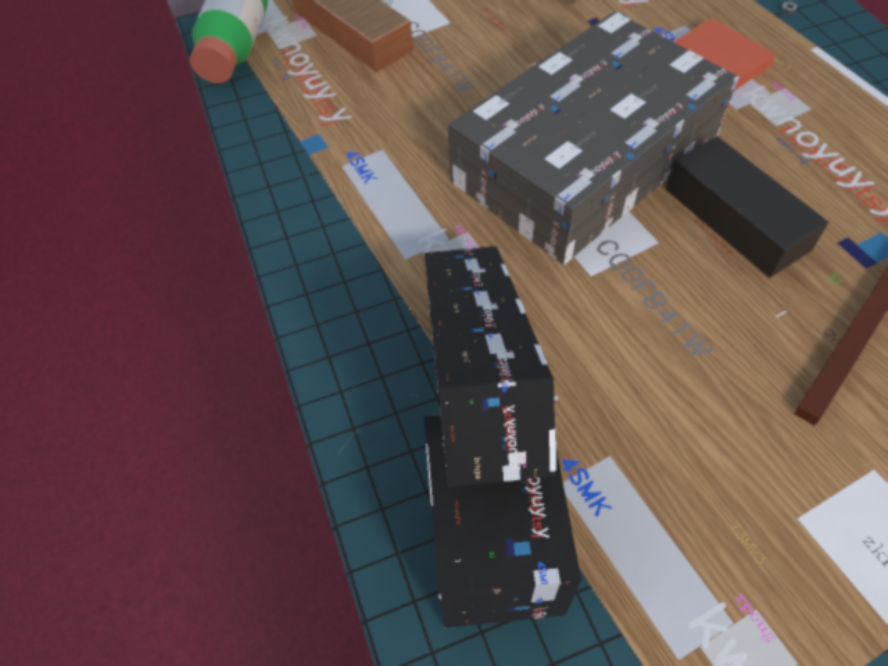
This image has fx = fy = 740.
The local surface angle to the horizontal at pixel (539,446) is 56°.
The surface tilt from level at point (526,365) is 34°.
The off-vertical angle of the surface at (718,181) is 90°.
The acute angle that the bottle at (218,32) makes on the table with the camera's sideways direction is 84°.
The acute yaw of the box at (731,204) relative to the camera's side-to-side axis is 56°.
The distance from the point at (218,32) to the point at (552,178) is 27.9 cm.
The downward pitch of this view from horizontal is 57°.
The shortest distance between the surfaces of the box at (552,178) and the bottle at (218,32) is 18.6 cm.
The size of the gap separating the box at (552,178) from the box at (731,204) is 0.5 cm.
